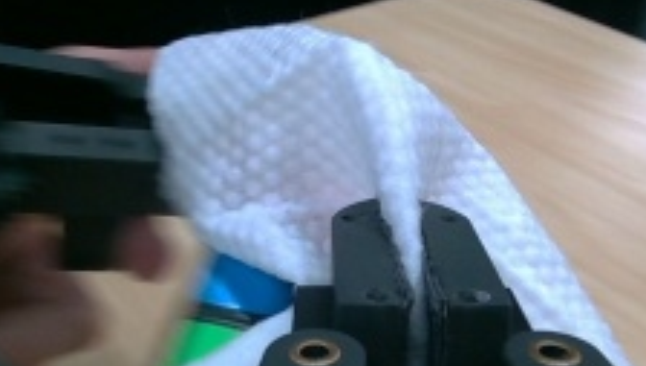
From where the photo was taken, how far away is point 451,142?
11.8 centimetres

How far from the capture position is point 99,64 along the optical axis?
0.15 meters

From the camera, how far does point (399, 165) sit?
0.10m

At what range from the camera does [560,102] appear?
1.410 feet

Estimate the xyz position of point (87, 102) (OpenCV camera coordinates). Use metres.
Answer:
(-0.055, -0.019, 0.149)

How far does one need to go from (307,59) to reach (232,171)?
2.7 centimetres

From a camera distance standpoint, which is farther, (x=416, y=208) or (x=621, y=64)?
(x=621, y=64)

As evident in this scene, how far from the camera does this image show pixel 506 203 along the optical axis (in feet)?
0.39

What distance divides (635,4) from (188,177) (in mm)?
1421

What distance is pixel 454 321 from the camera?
0.07 metres

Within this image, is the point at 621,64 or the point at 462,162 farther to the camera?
the point at 621,64

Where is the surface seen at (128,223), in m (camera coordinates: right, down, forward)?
(-0.048, 0.010, 0.157)

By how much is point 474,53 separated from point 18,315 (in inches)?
16.41

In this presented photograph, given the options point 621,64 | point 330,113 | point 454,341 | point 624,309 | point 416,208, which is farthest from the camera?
point 621,64

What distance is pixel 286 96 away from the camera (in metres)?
0.12

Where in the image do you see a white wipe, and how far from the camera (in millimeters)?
(292,136), 122 millimeters

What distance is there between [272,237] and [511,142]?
0.30 m

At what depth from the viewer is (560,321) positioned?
0.312 feet
